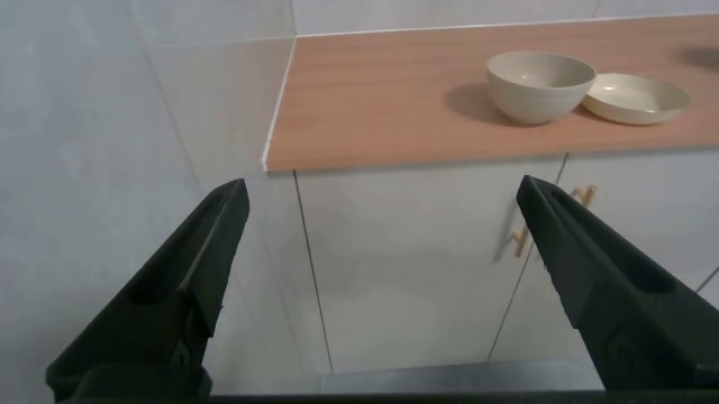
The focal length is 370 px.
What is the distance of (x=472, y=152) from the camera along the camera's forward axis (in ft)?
1.569

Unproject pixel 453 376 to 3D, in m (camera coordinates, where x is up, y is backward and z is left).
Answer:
(-0.466, -0.990, -0.255)

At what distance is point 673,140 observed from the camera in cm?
49.7

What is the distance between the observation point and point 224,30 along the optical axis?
358mm

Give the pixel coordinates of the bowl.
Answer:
(539, 83)

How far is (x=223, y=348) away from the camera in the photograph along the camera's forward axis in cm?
31.1

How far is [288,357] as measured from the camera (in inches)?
22.48

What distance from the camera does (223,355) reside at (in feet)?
1.021

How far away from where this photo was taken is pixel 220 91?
0.333 meters

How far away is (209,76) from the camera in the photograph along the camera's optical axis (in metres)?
0.307
